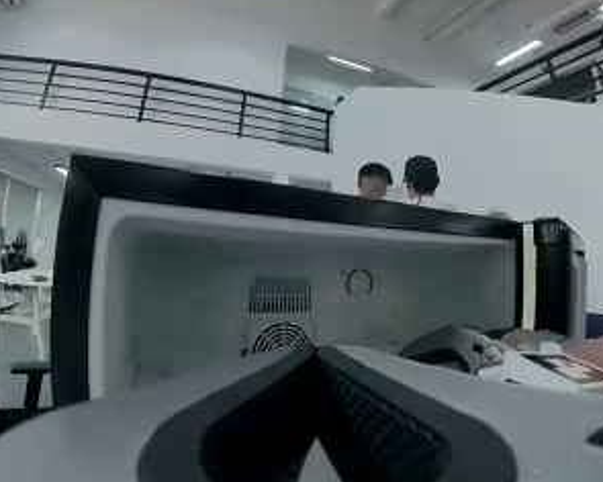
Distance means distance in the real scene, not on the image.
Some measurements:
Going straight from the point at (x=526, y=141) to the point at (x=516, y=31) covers 5.1 m.
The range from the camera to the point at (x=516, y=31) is 4.5 m.
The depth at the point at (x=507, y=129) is 2.0 m.
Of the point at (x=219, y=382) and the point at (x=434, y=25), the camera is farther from the point at (x=434, y=25).
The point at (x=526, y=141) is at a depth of 1.9 m.
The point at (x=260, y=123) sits 4.4 m from the camera.
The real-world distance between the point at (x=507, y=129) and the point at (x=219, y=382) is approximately 2.7 m.
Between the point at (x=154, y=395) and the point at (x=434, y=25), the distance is 7.0 m.
